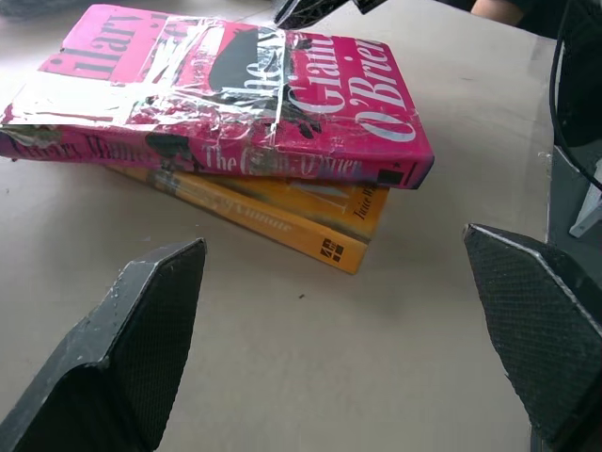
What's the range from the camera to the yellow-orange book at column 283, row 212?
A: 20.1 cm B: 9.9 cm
A: 20.1 cm
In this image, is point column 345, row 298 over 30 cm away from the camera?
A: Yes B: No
B: No
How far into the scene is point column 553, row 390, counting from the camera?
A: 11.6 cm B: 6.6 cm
B: 6.6 cm
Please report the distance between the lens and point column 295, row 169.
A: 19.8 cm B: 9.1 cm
A: 19.8 cm
